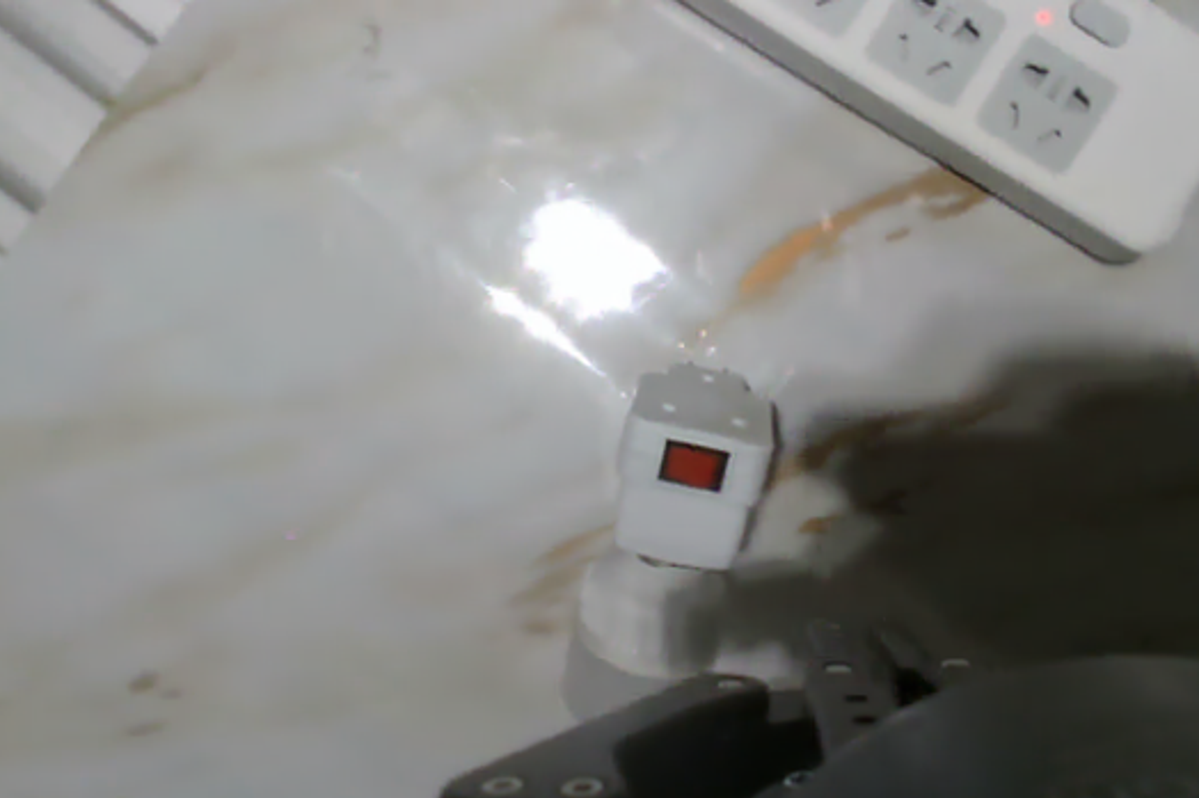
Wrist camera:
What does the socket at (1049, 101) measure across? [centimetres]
3.4 cm
